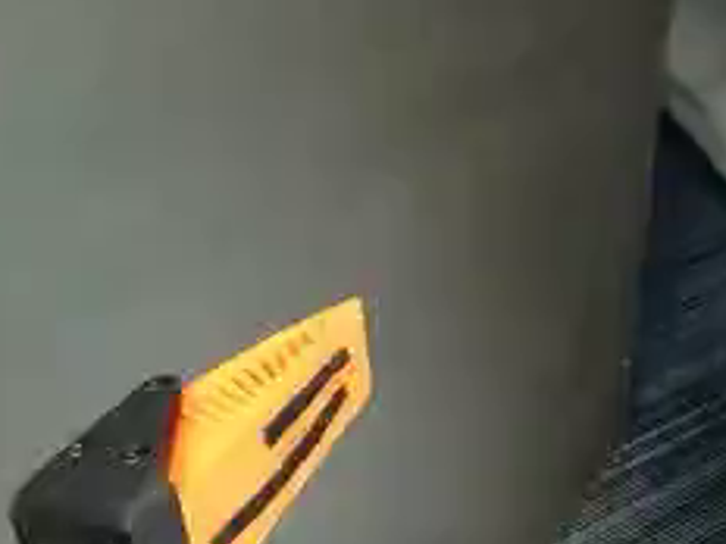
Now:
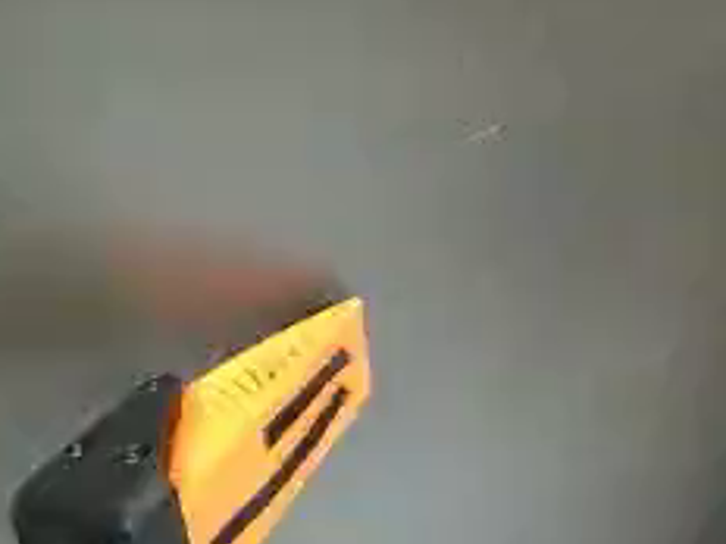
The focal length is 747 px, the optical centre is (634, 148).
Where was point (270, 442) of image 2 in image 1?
on the gripper
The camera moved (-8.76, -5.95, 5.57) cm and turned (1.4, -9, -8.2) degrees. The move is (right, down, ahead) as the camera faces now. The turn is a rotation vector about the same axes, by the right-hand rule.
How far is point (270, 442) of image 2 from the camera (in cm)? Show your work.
In image 1: it moves with the camera, so can't triangulate
Depth by eye ≈ 14.4 cm
